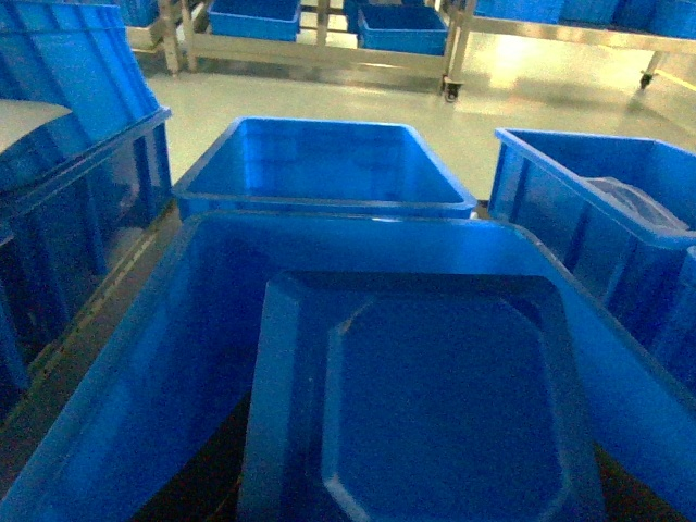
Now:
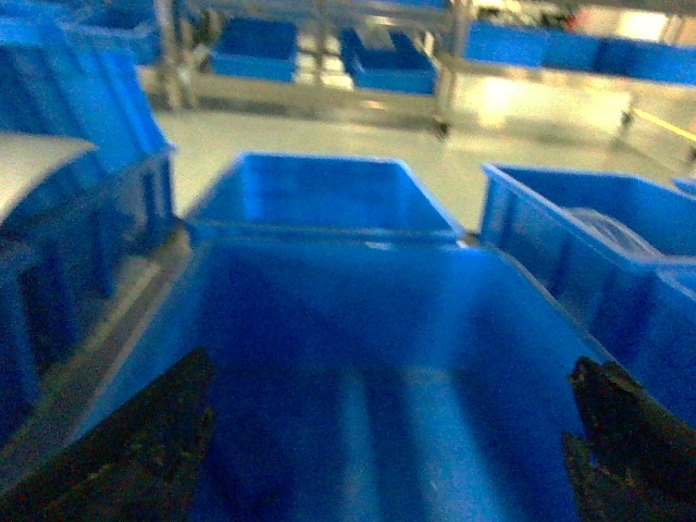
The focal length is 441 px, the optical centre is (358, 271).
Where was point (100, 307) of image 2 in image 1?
[93, 283]
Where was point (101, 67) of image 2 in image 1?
[82, 22]
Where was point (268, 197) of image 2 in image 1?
[268, 165]
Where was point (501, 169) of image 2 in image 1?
[515, 133]
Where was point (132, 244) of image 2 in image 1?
[126, 215]
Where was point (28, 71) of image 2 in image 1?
out of view
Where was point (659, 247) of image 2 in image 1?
[683, 218]
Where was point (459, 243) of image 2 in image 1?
[470, 215]
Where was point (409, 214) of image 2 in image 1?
[416, 183]
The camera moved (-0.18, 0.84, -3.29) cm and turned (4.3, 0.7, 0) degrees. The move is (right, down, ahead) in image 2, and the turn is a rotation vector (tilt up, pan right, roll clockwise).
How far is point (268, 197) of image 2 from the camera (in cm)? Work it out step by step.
Same point in image 1: (268, 165)
Lens distortion: small
Without the rotation = (268, 165) rotated by (-4.3, -0.7, 0) degrees = (264, 199)
Disparity in x = 264 − 268 = -4 px, too small to triangulate
Depth by eye ≈ 88.3 cm
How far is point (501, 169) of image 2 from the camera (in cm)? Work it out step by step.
Same point in image 1: (515, 133)
Lens distortion: small
Without the rotation = (515, 133) rotated by (-4.3, -0.7, 0) degrees = (506, 169)
Disparity in x = 506 − 501 = 5 px, too small to triangulate
Depth by eye ≈ 88.9 cm
